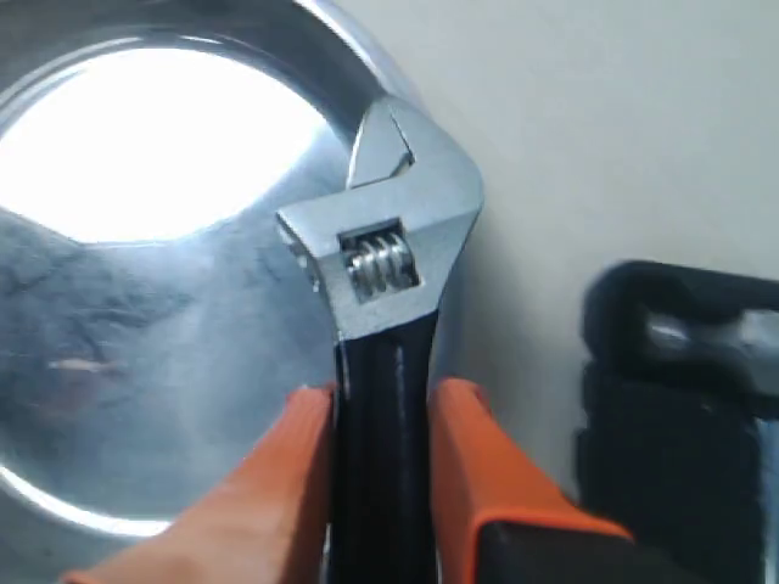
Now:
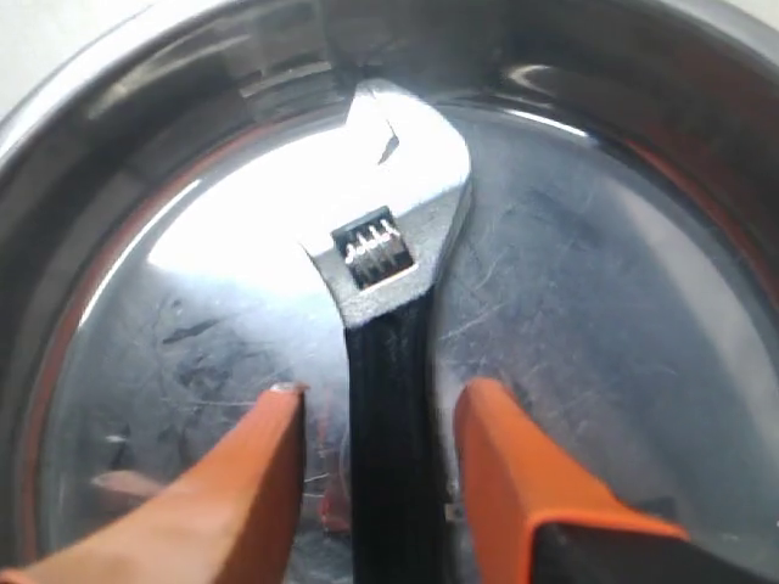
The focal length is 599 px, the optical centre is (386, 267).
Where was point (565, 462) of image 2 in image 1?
on the gripper
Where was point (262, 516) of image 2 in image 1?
on the gripper
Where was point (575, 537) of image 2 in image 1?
on the gripper
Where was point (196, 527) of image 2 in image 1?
on the gripper
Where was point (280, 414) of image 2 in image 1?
on the gripper
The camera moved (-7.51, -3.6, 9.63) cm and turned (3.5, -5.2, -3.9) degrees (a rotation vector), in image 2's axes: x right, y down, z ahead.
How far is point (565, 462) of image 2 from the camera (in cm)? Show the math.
Match in image 1: it moves with the camera, so can't triangulate
Depth ~ 8.6 cm
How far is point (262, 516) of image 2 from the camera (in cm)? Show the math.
Match in image 1: it moves with the camera, so can't triangulate
Depth ~ 8.3 cm
